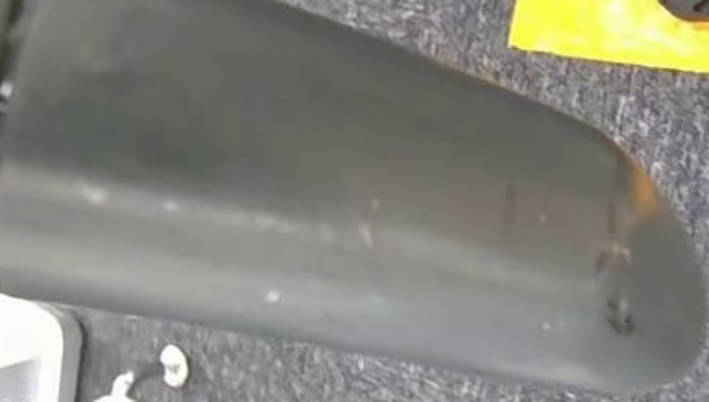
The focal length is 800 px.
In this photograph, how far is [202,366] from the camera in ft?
3.181

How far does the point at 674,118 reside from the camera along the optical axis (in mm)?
615

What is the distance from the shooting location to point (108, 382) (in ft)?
3.571

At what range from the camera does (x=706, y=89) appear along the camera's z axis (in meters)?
0.600

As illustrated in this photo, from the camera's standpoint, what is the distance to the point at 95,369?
1.107 metres

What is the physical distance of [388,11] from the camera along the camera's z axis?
80.9 centimetres
